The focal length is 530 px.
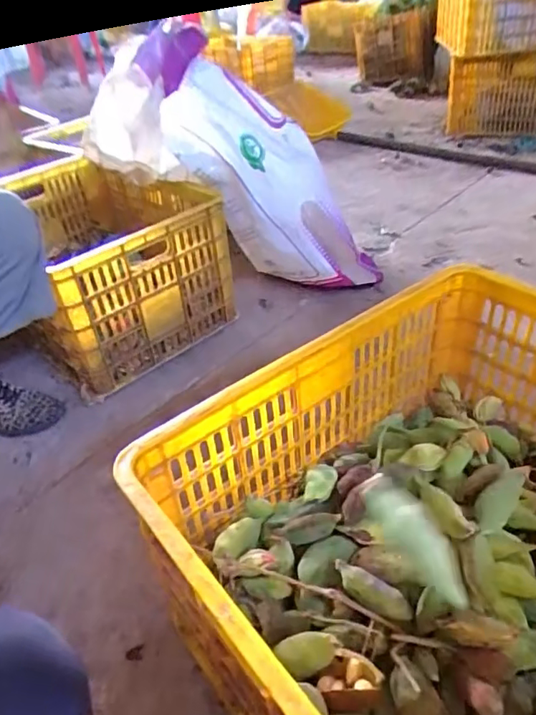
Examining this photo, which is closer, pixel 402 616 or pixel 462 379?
pixel 402 616

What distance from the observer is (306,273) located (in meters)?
1.312

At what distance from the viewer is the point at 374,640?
1.716 feet

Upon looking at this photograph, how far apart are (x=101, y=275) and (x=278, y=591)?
0.657 meters

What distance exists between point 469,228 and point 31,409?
1313 mm

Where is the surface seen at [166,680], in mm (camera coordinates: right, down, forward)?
(-129, 410, 676)

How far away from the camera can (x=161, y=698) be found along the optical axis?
2.175ft

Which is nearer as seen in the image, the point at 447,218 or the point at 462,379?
the point at 462,379

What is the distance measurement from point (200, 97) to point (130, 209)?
1.312 ft

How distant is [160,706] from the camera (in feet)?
2.154

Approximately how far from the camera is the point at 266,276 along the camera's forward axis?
141.5cm

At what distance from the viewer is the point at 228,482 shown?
669 millimetres

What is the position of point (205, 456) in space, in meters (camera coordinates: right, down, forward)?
(-0.074, 0.116, 0.629)

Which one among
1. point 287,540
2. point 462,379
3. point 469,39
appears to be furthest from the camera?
point 469,39

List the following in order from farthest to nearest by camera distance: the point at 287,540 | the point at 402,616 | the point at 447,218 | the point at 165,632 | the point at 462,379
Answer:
the point at 447,218 → the point at 462,379 → the point at 165,632 → the point at 287,540 → the point at 402,616

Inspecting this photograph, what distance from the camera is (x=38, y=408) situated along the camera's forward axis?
1.031 meters

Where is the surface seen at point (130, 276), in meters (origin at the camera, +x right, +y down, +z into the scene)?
(-0.265, -0.157, 1.027)

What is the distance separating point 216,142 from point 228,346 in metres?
0.443

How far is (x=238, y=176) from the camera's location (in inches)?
44.14

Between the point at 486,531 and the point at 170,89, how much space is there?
861 mm

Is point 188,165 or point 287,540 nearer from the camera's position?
point 287,540

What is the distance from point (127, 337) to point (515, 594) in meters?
0.823

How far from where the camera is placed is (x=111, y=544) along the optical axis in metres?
0.820
